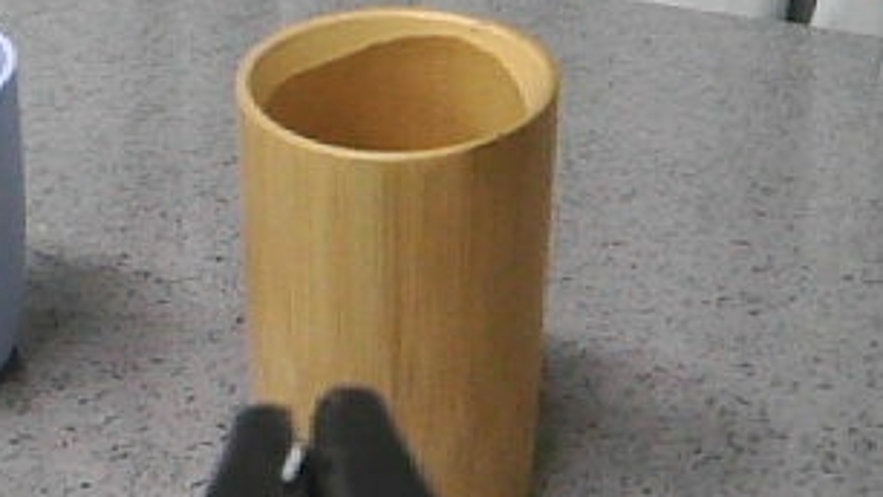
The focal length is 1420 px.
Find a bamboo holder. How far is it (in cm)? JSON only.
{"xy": [396, 128], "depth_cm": 39.5}
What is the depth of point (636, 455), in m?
0.41
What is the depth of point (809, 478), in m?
0.41
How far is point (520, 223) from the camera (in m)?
0.34
